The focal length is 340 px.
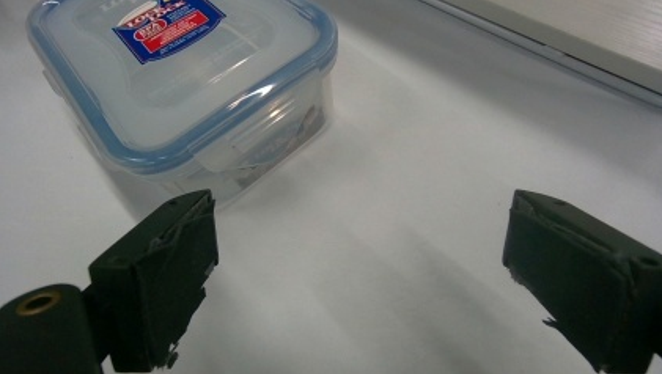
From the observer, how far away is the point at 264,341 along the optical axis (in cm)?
12.3

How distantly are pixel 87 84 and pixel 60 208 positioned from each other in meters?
0.07

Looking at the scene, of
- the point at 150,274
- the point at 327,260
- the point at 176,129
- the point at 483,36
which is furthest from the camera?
the point at 483,36

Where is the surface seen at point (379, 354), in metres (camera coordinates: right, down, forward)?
(0.017, 0.058, 0.118)

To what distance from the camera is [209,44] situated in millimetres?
124

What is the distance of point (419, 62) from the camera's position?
181 mm

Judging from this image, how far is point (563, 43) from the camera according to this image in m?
0.16

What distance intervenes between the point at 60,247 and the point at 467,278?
17.1cm

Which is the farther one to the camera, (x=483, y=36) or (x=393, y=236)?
(x=483, y=36)

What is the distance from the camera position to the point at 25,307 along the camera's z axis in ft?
0.18

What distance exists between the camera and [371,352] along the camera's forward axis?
0.387ft

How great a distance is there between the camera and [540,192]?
0.458 ft

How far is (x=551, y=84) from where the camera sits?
165 millimetres

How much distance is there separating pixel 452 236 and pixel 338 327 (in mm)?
56

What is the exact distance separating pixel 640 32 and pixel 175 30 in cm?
20.3

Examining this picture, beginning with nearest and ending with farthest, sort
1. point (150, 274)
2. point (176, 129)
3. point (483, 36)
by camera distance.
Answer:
point (150, 274) < point (176, 129) < point (483, 36)

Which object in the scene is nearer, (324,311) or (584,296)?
(584,296)

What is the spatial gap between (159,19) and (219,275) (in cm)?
10.4

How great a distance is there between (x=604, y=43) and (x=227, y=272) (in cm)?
19.4

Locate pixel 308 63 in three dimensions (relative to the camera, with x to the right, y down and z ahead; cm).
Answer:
(-0.8, -4.2, 11.7)

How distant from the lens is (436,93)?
6.67 inches

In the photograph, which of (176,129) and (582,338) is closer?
(582,338)

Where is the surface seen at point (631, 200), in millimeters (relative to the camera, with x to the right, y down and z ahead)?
(119, 5, 134)
